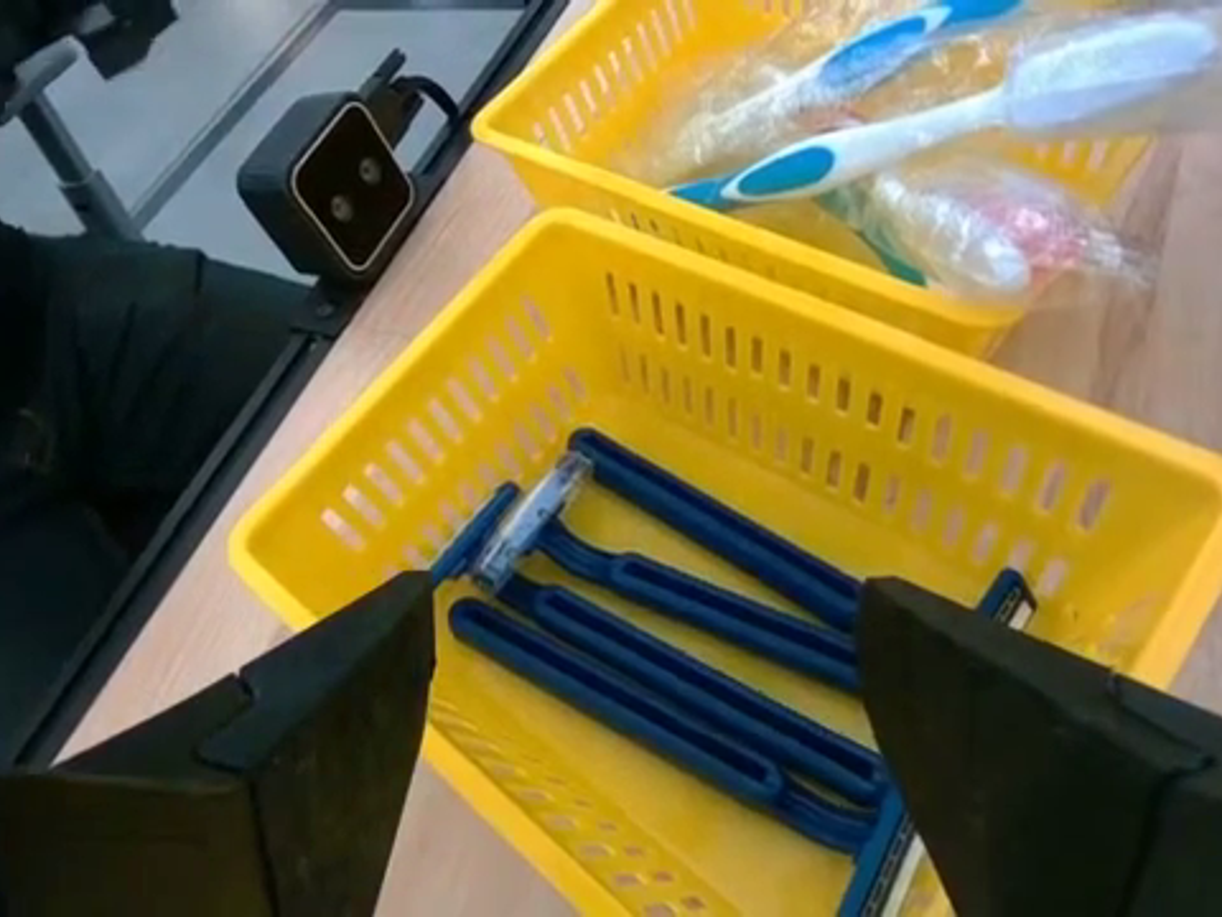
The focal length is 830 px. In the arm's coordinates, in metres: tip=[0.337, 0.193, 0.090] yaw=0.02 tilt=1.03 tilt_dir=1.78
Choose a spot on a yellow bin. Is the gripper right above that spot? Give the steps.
Yellow bin: at (938, 472)
Spot straight below the gripper: (724, 772)
Error right in the image ~ 0.053 m
Error up in the image ~ 0.049 m
Image right, in the arm's axes = (cos(yaw), sin(yaw)) = (cos(0.02), sin(0.02)) = (1.000, 0.020)
Image up, in the arm's axes = (-sin(yaw), cos(yaw)) = (-0.020, 1.000)
Move = error right * image right + error up * image up = 0.053 * (1.000, 0.020) + 0.049 * (-0.020, 1.000) = (0.052, 0.050) m
Target = tip + move = (0.337, 0.193) + (0.052, 0.050) = (0.389, 0.243) m
Length of the move = sqrt(0.052**2 + 0.050**2) = 0.072 m
Lined up (within 0.02 m)? 0.072 >= 0.02, so no
